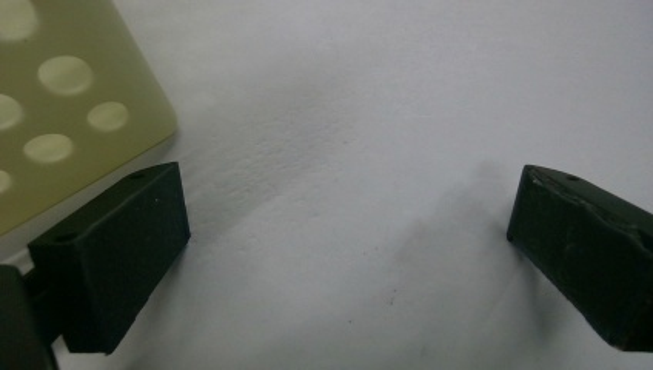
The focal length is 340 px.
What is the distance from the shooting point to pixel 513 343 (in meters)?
0.089

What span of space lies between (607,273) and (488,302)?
4.0cm

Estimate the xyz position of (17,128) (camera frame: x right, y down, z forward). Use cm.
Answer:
(-7.4, -1.4, 8.0)

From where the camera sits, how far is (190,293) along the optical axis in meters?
0.093

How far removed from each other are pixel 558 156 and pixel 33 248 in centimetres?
14.3

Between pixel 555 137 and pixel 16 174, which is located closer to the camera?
pixel 16 174

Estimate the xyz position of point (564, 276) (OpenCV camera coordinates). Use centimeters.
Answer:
(4.9, 1.9, 6.8)

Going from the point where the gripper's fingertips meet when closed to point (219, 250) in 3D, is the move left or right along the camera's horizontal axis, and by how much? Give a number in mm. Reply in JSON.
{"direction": "left", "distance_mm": 41}

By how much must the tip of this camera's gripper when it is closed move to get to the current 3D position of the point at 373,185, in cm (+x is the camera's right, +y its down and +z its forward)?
(0.5, -0.2, -0.4)

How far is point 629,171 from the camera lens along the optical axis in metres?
0.112

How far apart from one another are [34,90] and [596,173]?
0.535 feet

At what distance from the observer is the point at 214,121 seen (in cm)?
11.7

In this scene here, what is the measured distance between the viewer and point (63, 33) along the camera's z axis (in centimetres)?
7.2

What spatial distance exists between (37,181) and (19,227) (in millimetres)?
22

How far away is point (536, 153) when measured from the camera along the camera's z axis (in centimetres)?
11.4

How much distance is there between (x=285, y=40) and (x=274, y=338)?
108 mm

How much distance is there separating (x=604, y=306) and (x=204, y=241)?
95mm

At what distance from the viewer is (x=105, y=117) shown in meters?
0.093

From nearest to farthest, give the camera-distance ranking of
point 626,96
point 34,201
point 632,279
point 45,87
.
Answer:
point 632,279, point 45,87, point 34,201, point 626,96

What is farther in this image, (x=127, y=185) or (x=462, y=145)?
(x=462, y=145)

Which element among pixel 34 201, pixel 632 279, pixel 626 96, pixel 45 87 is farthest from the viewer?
pixel 626 96

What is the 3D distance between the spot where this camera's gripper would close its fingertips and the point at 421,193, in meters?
0.021

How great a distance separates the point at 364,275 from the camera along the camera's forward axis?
96 millimetres

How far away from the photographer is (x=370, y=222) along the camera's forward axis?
0.102m

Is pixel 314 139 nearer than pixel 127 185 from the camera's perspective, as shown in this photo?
No

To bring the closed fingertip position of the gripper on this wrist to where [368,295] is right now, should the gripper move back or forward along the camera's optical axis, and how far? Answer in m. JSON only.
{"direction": "back", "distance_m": 0.018}

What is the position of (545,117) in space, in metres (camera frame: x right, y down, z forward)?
(0.080, -0.025, 0.121)
